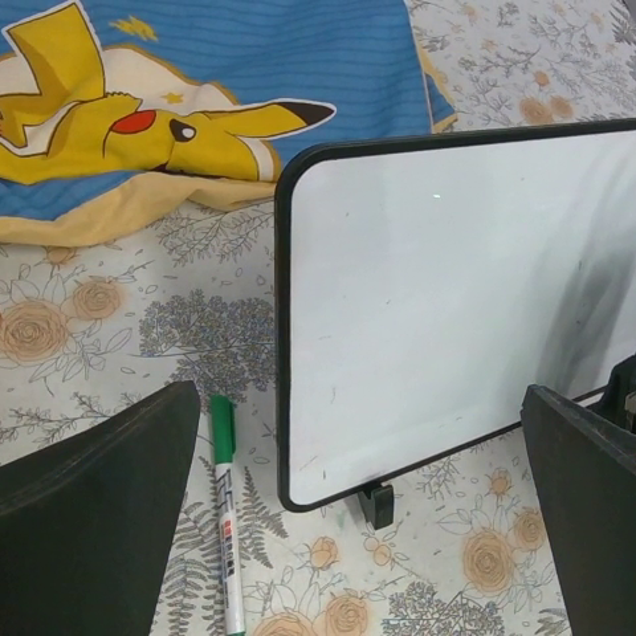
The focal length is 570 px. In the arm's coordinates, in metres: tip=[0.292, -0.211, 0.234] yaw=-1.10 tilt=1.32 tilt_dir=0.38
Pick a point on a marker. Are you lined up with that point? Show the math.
Marker: at (221, 407)
Spot straight below the gripper: (236, 501)
Gap right in the image ≈ -0.016 m
Gap up in the image ≈ 0.055 m
Image right, in the arm's axes = (cos(yaw), sin(yaw)) = (cos(-1.10), sin(-1.10)) = (0.454, -0.891)
Image up, in the arm's axes = (-sin(yaw), cos(yaw)) = (0.891, 0.454)
Move = gap right × image right + gap up × image up = -0.016 × (0.454, -0.891) + 0.055 × (0.891, 0.454) = (0.042, 0.039) m
New position = tip + move = (0.292, -0.211) + (0.042, 0.039) = (0.334, -0.172) m
Distance to move = √(0.042² + 0.039²) = 0.057 m
Lined up (within 0.02 m)? 0.057 ≥ 0.02, so no
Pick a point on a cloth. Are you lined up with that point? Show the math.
Cloth: at (27, 119)
Spot straight below the gripper: (236, 501)
Gap right in the image ≈ -0.162 m
Gap up in the image ≈ 0.228 m
Image right, in the arm's axes = (cos(yaw), sin(yaw)) = (cos(-1.10), sin(-1.10)) = (0.454, -0.891)
Image up, in the arm's axes = (-sin(yaw), cos(yaw)) = (0.891, 0.454)
Move = gap right × image right + gap up × image up = -0.162 × (0.454, -0.891) + 0.228 × (0.891, 0.454) = (0.130, 0.248) m
New position = tip + move = (0.292, -0.211) + (0.130, 0.248) = (0.422, 0.037) m
Distance to move = √(0.130² + 0.248²) = 0.280 m
Lined up (within 0.02 m)? 0.280 ≥ 0.02, so no
